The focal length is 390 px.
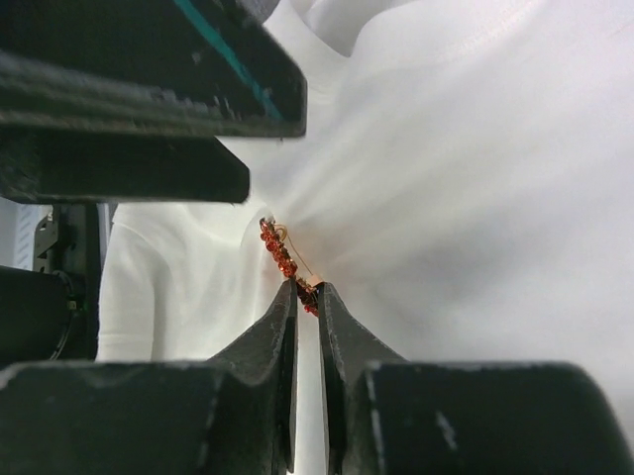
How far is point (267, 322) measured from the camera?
103 mm

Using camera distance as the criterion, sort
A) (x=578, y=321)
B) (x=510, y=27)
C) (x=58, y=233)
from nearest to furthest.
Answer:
(x=578, y=321) < (x=510, y=27) < (x=58, y=233)

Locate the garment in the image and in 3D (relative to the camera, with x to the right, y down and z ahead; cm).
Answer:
(475, 198), at (6.2, -1.6, 14.9)

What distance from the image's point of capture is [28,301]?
228mm

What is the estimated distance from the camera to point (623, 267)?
0.395ft

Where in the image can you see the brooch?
(279,252)

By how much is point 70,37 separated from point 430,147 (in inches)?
5.33

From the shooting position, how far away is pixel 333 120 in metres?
0.18

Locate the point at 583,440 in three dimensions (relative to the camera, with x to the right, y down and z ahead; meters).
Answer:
(0.021, 0.016, 0.030)

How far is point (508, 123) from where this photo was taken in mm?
150

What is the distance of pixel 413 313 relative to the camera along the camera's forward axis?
150 millimetres

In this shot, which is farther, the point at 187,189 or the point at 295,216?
the point at 295,216

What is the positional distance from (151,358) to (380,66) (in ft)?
0.60

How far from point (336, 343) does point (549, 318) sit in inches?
3.25

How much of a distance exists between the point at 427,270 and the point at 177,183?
99mm

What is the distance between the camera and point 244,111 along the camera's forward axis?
70 millimetres

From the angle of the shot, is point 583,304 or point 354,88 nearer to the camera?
point 583,304

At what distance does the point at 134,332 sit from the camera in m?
0.20

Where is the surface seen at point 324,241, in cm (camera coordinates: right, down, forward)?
(0.4, 0.2, 17.3)
